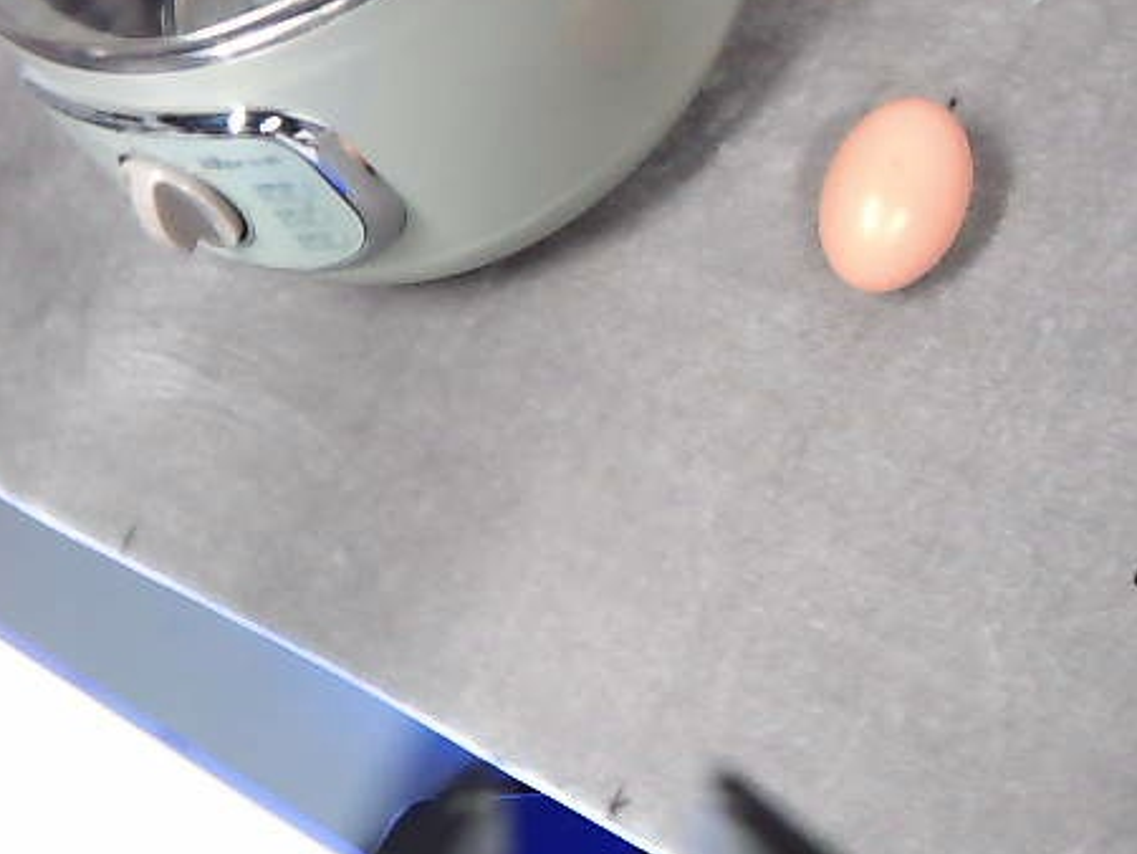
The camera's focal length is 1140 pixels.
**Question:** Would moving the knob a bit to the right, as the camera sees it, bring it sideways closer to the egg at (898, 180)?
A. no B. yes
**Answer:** B

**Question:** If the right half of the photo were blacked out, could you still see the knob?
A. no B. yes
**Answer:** B

